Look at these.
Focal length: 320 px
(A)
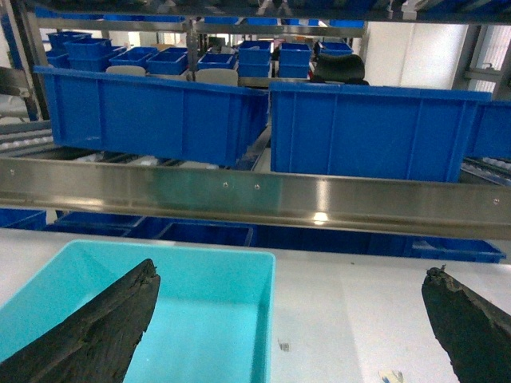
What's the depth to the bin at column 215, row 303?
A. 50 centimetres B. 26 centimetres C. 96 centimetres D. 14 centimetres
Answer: A. 50 centimetres
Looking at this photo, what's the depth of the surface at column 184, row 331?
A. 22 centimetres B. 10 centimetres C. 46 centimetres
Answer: C. 46 centimetres
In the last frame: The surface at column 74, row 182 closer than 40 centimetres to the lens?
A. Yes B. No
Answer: B. No
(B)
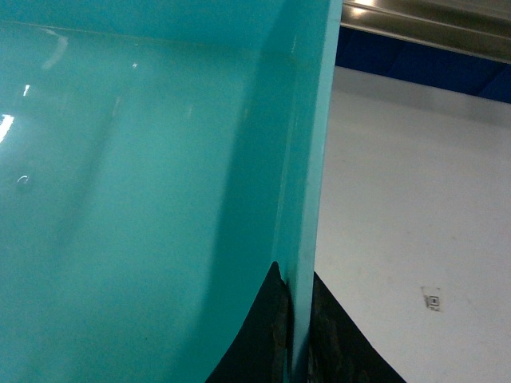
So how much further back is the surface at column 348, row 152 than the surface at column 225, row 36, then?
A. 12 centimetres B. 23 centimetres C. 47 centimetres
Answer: A. 12 centimetres
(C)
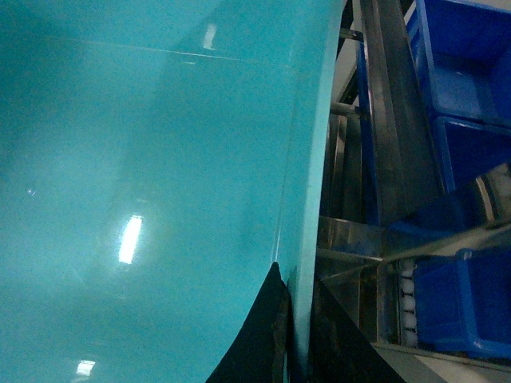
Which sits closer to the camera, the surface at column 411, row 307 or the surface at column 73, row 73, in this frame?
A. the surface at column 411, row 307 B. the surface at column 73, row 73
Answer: B. the surface at column 73, row 73
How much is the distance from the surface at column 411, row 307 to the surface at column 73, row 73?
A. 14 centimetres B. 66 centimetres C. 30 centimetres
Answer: B. 66 centimetres
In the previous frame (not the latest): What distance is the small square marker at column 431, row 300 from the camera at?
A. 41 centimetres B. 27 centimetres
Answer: B. 27 centimetres
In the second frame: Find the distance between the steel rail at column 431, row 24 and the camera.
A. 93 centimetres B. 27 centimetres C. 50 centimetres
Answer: B. 27 centimetres
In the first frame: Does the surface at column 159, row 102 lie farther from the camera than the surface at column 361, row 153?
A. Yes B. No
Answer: A. Yes
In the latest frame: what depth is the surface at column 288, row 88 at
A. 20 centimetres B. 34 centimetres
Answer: A. 20 centimetres
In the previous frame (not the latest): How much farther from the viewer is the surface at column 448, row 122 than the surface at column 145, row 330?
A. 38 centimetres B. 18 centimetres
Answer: B. 18 centimetres
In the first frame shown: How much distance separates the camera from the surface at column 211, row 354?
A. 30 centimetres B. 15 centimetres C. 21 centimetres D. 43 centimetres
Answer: D. 43 centimetres
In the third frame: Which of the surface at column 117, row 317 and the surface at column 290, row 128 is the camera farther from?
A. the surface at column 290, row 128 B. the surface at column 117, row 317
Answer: A. the surface at column 290, row 128
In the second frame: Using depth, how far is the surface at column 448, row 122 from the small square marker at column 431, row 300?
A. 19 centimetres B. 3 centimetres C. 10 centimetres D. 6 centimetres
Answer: A. 19 centimetres
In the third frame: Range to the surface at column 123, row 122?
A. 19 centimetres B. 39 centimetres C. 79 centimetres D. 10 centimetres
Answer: A. 19 centimetres
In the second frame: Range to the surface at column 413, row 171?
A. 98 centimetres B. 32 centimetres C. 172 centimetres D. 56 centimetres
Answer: B. 32 centimetres
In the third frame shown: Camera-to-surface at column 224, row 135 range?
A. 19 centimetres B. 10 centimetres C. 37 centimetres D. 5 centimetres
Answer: A. 19 centimetres
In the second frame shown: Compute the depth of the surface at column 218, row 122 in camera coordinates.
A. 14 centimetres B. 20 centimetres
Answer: B. 20 centimetres
